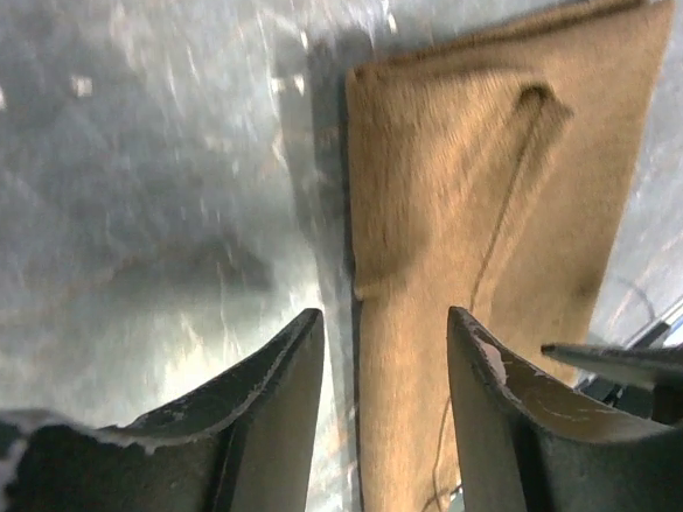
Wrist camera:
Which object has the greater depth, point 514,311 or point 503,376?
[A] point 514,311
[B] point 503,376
A
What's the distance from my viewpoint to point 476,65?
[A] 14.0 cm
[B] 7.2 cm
A
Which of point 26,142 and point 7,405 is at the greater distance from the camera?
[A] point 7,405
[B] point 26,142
A
